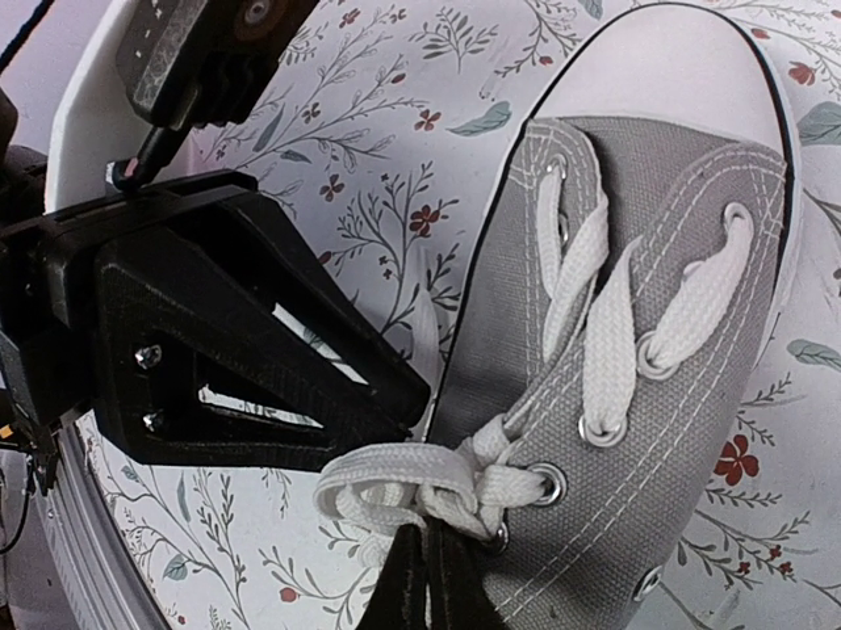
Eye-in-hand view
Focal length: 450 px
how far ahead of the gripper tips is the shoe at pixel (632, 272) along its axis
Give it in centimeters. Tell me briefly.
1.1 centimetres along the approach axis.
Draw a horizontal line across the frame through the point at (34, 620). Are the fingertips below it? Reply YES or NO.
NO.
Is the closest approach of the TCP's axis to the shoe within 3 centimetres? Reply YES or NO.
NO
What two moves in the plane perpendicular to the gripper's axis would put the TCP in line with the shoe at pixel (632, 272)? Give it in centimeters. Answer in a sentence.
It's 3.8 centimetres to the right and 6.1 centimetres up in the gripper's frame.
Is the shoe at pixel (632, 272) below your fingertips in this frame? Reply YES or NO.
NO.
